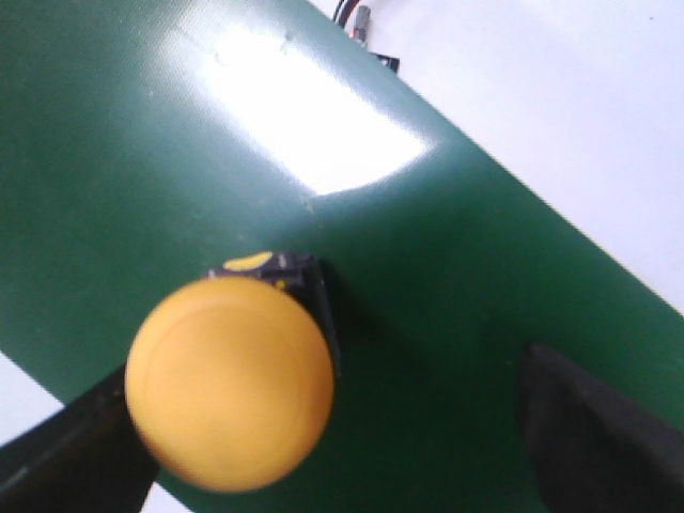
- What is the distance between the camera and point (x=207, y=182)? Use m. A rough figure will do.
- That's 0.17m.
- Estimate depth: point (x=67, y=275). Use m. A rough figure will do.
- About 0.17m from the camera.
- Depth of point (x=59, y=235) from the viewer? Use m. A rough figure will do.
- I'd estimate 0.17m.
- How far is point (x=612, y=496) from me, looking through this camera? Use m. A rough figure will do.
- Looks like 0.08m.
